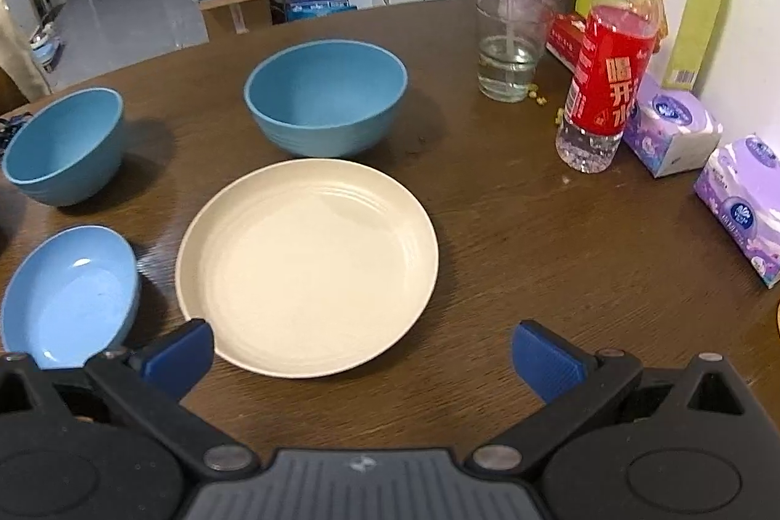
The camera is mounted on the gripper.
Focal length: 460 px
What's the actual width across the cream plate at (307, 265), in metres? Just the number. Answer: 0.200
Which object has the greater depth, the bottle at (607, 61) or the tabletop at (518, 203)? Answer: tabletop
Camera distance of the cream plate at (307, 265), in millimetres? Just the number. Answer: 362
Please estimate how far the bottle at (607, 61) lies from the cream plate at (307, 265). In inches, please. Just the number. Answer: 11.9
